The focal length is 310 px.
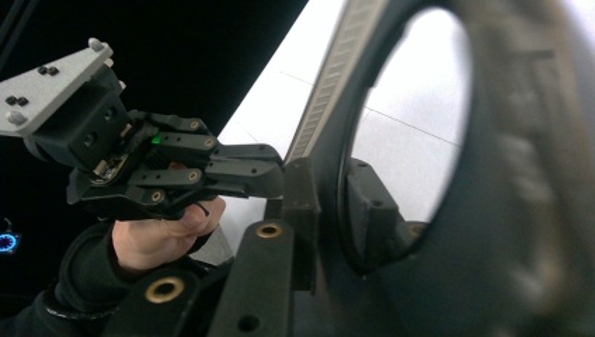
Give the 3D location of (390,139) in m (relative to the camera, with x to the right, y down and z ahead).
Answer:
(0.074, -0.022, 0.240)

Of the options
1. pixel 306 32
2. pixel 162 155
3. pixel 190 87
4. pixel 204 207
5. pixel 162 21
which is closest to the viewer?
pixel 162 155

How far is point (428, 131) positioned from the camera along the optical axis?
0.714 ft

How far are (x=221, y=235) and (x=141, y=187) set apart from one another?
203 mm

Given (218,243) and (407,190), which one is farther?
(218,243)

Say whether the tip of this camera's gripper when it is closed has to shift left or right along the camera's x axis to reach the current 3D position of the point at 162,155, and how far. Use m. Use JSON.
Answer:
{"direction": "left", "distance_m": 0.091}

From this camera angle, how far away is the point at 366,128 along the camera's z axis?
263 mm

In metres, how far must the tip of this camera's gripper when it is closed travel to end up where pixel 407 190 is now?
0.120

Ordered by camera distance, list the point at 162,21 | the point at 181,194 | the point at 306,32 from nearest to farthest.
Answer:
the point at 181,194 → the point at 306,32 → the point at 162,21

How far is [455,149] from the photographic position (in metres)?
0.198

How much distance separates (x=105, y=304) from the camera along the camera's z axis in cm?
25.4

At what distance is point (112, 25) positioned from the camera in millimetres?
727

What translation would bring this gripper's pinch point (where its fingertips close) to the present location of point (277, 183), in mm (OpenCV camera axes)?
(-19, 1, 42)

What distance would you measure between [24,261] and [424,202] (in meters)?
1.283

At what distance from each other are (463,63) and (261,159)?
165mm

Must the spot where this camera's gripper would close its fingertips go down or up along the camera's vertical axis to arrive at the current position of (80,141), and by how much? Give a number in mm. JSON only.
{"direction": "up", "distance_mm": 20}

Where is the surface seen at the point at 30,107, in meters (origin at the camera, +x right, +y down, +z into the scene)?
(-0.119, -0.027, 0.135)

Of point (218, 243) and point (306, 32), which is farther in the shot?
point (306, 32)

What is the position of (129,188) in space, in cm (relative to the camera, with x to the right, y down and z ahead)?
(-9.1, 1.1, 16.6)

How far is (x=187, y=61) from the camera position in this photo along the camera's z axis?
83.8 cm

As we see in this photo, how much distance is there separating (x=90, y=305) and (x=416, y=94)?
31.7 cm

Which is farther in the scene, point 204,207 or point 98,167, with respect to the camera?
point 204,207

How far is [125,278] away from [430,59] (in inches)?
11.66

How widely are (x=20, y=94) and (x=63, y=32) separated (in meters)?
0.737

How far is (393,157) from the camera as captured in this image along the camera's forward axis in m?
0.230

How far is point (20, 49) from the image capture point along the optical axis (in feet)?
2.199

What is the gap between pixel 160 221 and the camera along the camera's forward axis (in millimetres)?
200
